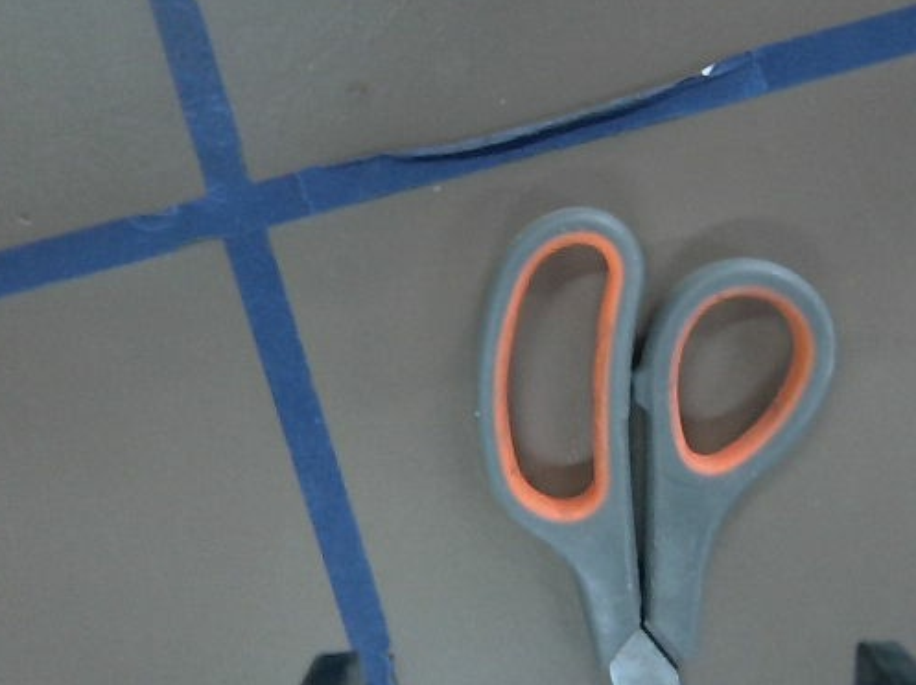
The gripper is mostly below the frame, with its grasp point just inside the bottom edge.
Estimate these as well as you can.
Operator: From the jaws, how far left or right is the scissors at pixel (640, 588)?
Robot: Estimate: 11 millimeters to the right.
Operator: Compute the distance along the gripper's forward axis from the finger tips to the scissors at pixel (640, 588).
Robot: Around 39 millimeters to go.
